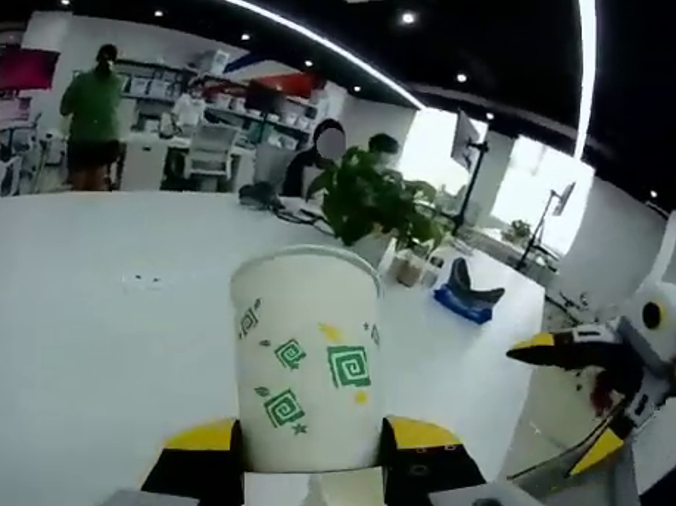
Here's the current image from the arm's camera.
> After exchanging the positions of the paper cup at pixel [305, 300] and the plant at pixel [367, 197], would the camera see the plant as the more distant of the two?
no
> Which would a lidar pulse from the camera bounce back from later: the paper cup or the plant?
the plant
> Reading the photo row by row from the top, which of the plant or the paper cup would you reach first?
the plant
